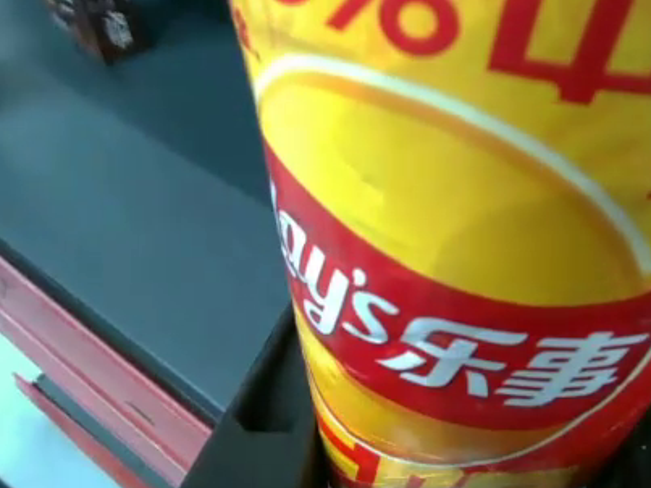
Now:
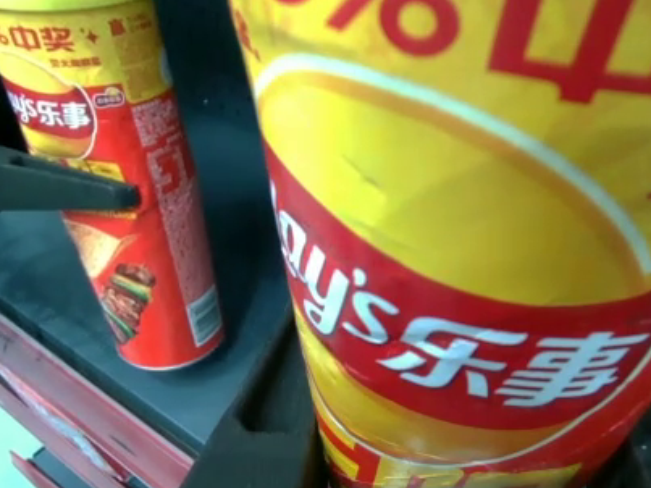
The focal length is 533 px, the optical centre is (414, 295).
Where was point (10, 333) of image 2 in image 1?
[9, 277]
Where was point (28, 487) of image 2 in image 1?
[31, 407]
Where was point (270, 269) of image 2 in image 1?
hidden
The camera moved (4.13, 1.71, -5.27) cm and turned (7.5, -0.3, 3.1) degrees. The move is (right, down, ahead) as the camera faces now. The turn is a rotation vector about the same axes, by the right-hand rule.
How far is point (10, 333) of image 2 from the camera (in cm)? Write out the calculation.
In image 1: (9, 277)
Lens distortion: too large to triangulate
Estimated depth ≈ 37.2 cm
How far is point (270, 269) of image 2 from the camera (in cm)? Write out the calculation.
In image 1: hidden, so can't triangulate
Estimated depth ≈ 42.7 cm
